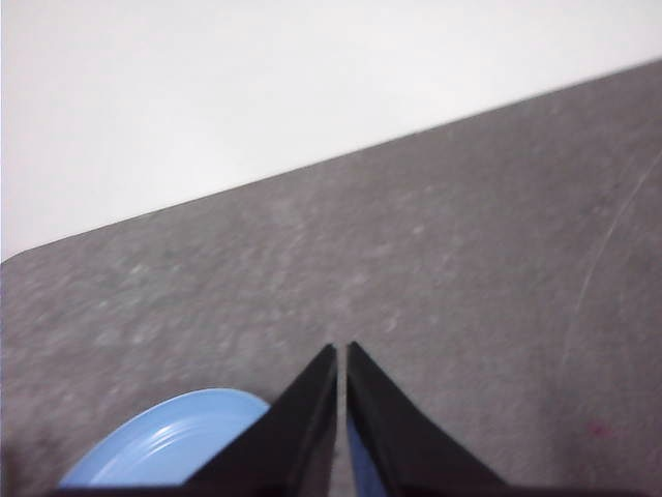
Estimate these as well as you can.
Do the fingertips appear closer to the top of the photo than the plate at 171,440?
yes
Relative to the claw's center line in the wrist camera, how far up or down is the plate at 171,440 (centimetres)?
down: 19.5 cm
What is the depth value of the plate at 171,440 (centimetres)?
around 35.8 cm
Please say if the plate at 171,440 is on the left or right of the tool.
left
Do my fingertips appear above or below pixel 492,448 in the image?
above
